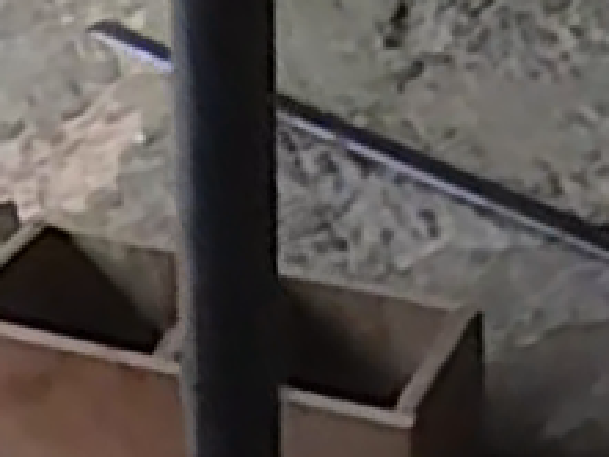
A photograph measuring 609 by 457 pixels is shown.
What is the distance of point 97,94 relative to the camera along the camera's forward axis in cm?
159.1

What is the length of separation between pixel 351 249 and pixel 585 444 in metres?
0.296

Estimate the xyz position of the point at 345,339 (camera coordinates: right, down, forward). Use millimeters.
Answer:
(24, 64, 1111)

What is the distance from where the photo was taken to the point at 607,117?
5.011ft

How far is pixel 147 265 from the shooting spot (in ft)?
3.875

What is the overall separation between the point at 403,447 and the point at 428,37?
706 millimetres

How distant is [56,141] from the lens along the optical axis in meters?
1.529

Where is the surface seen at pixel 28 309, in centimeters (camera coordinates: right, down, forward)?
(-16.3, 4.8, 113.1)

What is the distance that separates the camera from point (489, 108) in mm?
1549

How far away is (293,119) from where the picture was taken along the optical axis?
4.947ft

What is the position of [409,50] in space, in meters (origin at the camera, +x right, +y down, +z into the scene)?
(0.090, -0.153, 1.638)

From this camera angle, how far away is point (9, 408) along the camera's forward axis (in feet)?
3.684

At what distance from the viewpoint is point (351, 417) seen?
102.3 centimetres

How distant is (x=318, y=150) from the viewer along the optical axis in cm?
146.4
